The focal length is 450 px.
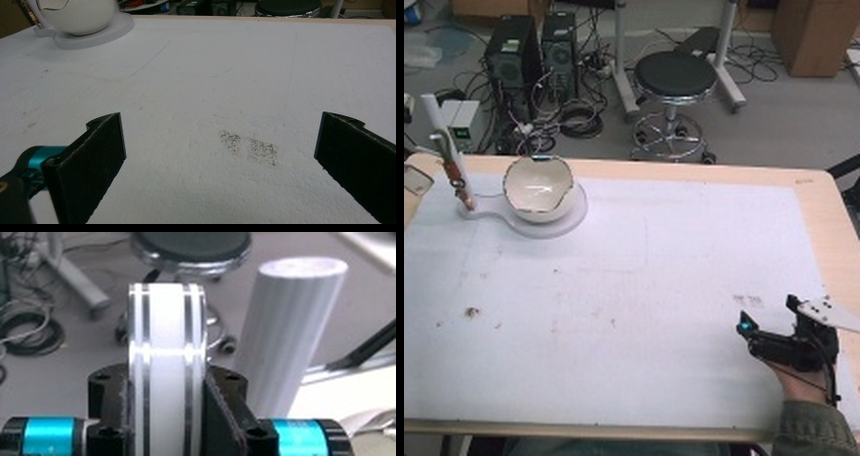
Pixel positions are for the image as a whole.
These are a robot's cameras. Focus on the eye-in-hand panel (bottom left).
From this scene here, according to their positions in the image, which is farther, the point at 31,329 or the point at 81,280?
the point at 81,280

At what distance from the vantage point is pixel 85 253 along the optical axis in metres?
1.978

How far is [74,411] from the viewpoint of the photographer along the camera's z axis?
1.258 m

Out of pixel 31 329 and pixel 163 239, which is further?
pixel 31 329

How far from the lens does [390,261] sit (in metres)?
2.202

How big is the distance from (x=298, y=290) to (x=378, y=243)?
241.8 centimetres

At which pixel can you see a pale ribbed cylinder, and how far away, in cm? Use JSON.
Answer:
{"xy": [288, 329], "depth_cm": 11.7}

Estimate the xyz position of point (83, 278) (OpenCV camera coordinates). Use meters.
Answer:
(-0.437, -0.249, 1.669)

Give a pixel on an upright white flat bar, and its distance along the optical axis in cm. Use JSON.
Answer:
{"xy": [163, 422], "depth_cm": 8.5}

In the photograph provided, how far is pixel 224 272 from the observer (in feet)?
3.798

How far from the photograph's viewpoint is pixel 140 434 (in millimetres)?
84

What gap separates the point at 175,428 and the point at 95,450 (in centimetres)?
1.7

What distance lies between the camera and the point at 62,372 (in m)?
1.369

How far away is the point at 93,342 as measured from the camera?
150.8 cm

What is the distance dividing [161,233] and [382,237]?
62.27 inches

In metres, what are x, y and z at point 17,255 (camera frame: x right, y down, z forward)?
(-0.761, -0.376, 1.818)

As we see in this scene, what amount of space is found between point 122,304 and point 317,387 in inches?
50.20

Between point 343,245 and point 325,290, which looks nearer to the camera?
point 325,290

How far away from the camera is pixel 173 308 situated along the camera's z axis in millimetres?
88
